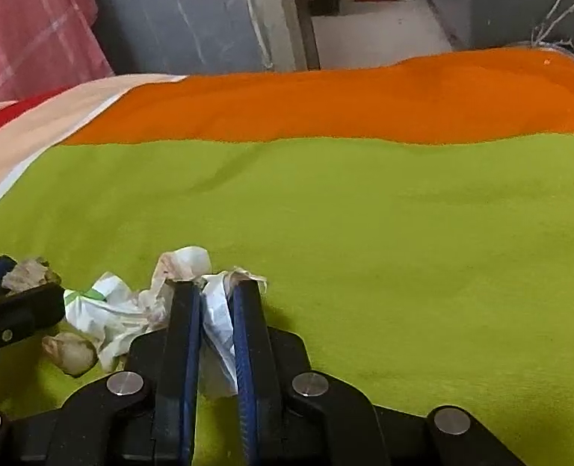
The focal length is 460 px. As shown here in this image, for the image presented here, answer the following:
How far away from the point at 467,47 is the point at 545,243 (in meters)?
0.99

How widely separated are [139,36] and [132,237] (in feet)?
1.82

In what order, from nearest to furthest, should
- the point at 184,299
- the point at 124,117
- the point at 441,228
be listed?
1. the point at 184,299
2. the point at 441,228
3. the point at 124,117

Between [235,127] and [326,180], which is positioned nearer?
[326,180]

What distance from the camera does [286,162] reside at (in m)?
0.20

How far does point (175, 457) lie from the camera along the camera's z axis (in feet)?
0.22

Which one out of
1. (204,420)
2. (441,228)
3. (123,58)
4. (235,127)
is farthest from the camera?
(123,58)

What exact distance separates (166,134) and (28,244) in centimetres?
9.2

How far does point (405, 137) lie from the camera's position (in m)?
0.19

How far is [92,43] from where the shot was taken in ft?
1.71

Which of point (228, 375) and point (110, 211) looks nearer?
point (228, 375)

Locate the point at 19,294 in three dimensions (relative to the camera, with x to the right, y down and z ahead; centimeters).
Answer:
(-10.5, 2.8, 16.0)

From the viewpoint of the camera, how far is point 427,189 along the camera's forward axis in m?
0.17

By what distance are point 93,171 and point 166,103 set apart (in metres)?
0.06

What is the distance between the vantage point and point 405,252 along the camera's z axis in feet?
0.51

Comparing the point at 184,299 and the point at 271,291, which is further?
the point at 271,291

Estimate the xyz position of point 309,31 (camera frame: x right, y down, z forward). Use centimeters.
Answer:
(4.4, -33.0, 71.1)

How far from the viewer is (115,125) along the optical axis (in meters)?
0.24

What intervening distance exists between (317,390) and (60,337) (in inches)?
4.81

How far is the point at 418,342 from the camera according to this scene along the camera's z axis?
13.2 centimetres

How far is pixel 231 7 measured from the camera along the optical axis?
1.923 feet

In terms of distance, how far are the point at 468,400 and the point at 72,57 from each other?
55.2 centimetres

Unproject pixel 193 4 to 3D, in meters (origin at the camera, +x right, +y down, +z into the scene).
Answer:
(-0.126, -0.325, 0.586)
